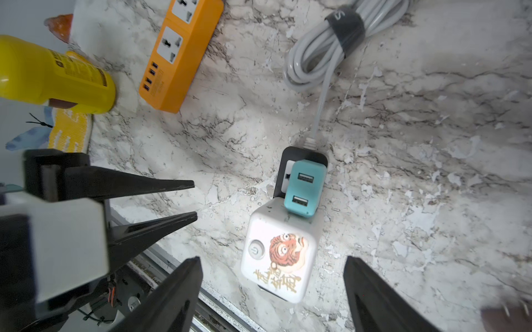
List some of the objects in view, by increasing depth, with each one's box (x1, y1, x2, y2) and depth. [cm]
- teal USB charger: [284, 160, 327, 217], 15.0 cm
- coiled gray cable: [283, 0, 409, 140], 21.0 cm
- orange power strip: [139, 0, 224, 113], 23.0 cm

